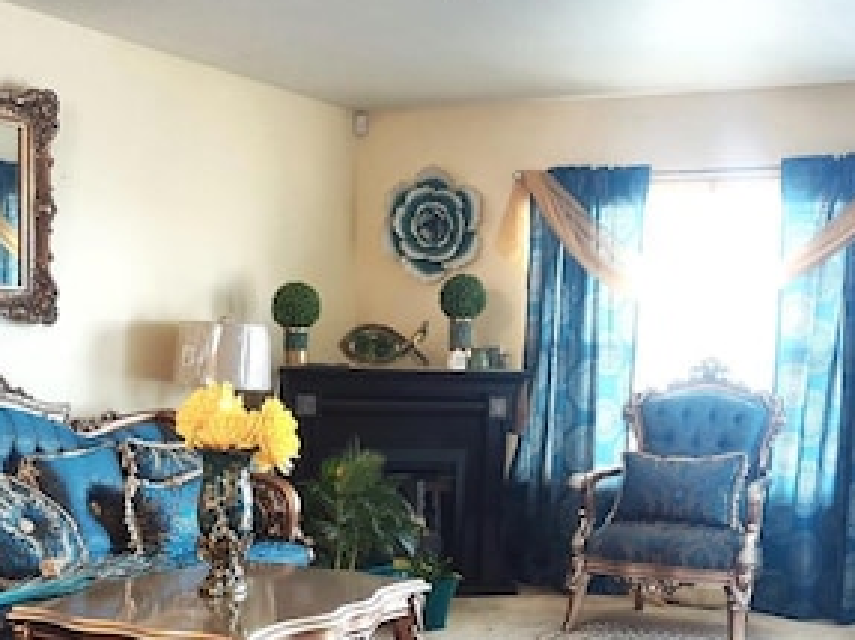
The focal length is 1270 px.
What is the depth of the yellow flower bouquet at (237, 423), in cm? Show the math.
Opposite edges: (175, 410), (300, 444)
True size ~ 35.6 cm
Apparent size = sqrt((300 - 175)**2 + (444 - 410)**2) = 130 px
Depth = focal length * true size / apparent size = 1270 * 35.6 / 130 = 347.8 cm
